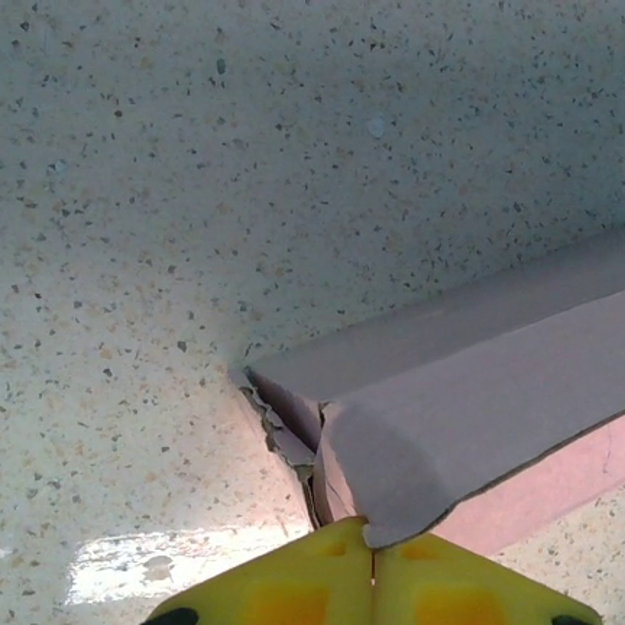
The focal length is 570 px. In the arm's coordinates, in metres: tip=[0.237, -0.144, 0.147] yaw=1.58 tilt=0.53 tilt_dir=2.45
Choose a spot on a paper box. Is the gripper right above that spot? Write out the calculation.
Paper box: at (470, 413)
Going straight down, the gripper lands at: (253, 410)
Gap right in the image ≈ 0.015 m
Gap up in the image ≈ 0.024 m
Image right, in the arm's axes = (cos(yaw), sin(yaw)) = (cos(1.58), sin(1.58)) = (-0.009, 1.000)
Image up, in the arm's axes = (-sin(yaw), cos(yaw)) = (-1.000, -0.009)
Move = gap right × image right + gap up × image up = 0.015 × (-0.009, 1.000) + 0.024 × (-1.000, -0.009) = (-0.024, 0.015) m
Target = tip + move = (0.237, -0.144) + (-0.024, 0.015) = (0.213, -0.129) m
Length of the move = √((-0.024)² + 0.015²) = 0.028 m
Lined up (within 0.02 m)? 0.028 ≥ 0.02, so no
